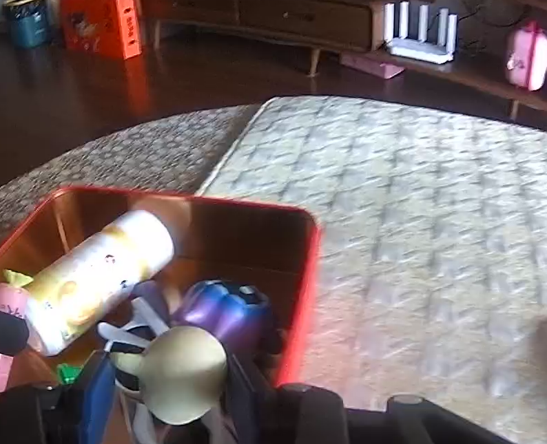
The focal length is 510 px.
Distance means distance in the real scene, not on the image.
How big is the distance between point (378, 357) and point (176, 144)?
314 millimetres

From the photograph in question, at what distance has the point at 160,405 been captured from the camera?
0.409 ft

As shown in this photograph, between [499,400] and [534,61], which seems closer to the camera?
[499,400]

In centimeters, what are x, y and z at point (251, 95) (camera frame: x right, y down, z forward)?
(-7.2, -45.6, 181.7)

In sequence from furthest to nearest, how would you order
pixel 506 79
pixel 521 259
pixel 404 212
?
pixel 506 79, pixel 404 212, pixel 521 259

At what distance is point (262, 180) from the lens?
0.446 metres

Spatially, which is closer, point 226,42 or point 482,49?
point 482,49

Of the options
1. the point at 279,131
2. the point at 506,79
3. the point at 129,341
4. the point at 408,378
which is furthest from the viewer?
the point at 506,79

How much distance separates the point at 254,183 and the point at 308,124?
10.4 centimetres

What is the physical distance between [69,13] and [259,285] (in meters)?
2.415

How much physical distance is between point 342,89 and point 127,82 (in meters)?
0.860

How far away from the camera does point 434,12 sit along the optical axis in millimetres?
1685

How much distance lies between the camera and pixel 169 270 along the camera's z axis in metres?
0.340

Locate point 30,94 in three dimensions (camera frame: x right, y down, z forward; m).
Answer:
(-1.017, -0.561, 1.974)

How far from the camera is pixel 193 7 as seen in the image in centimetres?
201.6

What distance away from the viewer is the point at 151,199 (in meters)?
0.322

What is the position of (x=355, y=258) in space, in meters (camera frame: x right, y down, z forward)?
(0.058, 0.025, 0.362)

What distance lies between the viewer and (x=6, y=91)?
204.5cm

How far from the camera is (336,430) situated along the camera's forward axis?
0.259 ft

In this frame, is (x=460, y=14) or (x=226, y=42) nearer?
(x=460, y=14)

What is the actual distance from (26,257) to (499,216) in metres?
0.367

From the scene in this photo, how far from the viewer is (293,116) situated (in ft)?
1.713

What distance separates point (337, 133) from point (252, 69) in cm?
162.1
